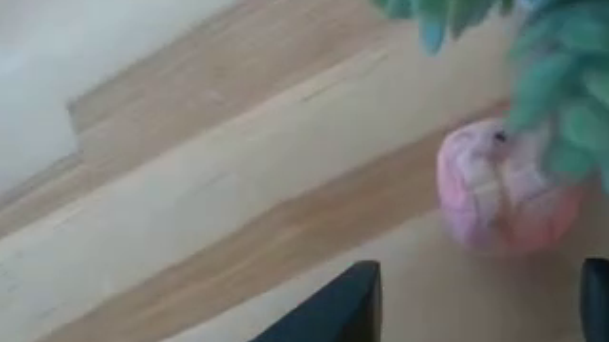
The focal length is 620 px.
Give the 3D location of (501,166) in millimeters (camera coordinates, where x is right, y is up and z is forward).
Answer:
(38, 1, 115)

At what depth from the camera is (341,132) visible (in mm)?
155

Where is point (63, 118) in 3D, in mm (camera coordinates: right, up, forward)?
(-64, 14, 185)

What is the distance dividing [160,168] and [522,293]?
0.321 ft

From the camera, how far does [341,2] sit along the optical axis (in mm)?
161

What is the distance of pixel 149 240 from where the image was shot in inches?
6.66

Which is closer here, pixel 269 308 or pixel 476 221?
pixel 476 221

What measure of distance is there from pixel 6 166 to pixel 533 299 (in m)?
0.147

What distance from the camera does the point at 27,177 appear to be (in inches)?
7.33

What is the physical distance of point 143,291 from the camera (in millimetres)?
167

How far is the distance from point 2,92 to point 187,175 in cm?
6.5

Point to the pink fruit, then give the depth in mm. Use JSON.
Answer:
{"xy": [505, 187], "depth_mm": 115}

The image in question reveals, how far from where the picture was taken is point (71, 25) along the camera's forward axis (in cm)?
19.0

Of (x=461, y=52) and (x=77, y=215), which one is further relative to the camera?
(x=77, y=215)

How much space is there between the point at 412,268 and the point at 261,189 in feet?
0.142

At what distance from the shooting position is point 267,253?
0.157 m

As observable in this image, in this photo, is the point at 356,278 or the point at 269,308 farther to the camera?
the point at 269,308

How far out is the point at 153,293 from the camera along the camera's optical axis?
166 millimetres
